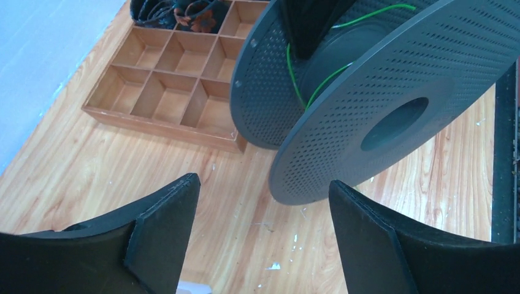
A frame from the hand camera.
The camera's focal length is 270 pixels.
From the camera's perspective, if the gripper moves sideways to knock the perforated flange at <416, 81> aside, is the gripper side closest to the perforated flange at <416, 81> its left or right?
Right.
If the perforated flange at <416, 81> gets towed away from the middle of the image, which side goes first, right or left?
Right.
